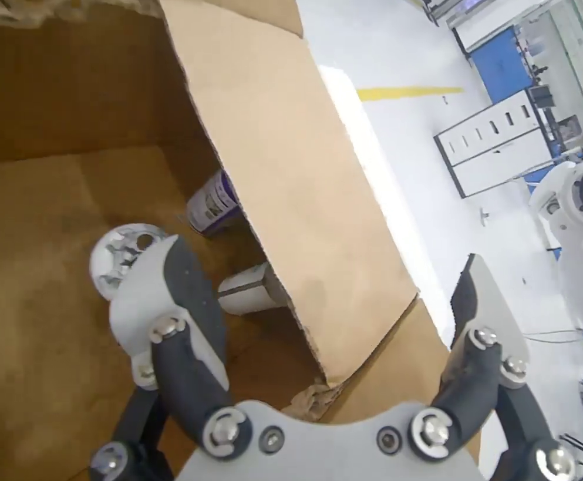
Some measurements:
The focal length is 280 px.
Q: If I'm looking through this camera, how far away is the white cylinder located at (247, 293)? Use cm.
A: 24.0 centimetres.
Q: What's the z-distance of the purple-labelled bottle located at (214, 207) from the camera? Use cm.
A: 25.6 centimetres.
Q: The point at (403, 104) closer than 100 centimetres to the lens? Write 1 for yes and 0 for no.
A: 0
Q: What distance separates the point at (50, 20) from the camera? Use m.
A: 0.134 metres.
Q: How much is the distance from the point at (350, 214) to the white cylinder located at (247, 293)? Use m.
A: 0.108 metres.
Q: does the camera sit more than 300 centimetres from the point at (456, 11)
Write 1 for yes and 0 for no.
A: 1
